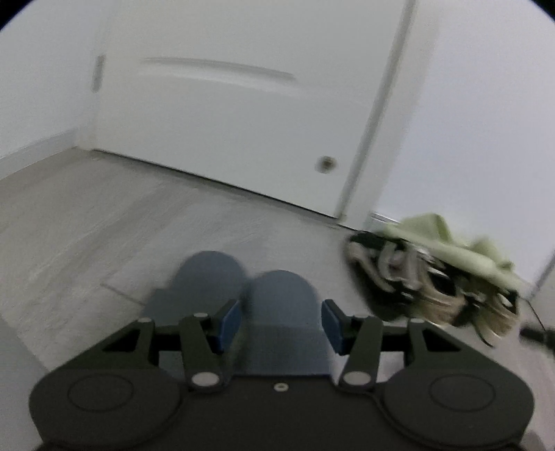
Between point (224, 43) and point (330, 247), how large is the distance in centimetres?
52.5

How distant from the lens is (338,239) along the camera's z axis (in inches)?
22.71

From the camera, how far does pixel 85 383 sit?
0.045 m

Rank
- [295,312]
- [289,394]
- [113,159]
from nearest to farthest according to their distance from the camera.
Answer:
1. [289,394]
2. [295,312]
3. [113,159]

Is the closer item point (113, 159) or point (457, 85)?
point (457, 85)

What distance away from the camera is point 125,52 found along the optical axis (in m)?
0.471

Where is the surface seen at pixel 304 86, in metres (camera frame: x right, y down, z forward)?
(0.044, -0.332, 0.481)

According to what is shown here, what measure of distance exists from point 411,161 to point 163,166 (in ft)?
2.080

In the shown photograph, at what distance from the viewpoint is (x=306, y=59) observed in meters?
0.449

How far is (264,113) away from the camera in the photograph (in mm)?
525

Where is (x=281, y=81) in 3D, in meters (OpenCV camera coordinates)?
(-0.005, -0.347, 0.482)

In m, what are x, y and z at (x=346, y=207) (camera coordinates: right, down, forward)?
(0.148, -0.081, 0.599)

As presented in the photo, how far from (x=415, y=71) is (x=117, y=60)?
0.772m

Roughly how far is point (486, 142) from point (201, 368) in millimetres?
694

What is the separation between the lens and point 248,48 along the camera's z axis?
0.451 meters

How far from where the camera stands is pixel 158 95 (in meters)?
0.532

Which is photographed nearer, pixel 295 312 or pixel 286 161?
pixel 295 312

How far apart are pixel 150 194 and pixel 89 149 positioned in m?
0.398

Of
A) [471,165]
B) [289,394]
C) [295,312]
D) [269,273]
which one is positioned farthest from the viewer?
[471,165]

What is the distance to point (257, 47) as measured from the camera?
17.67 inches

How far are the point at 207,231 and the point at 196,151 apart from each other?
249 millimetres

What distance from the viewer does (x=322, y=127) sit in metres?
0.520
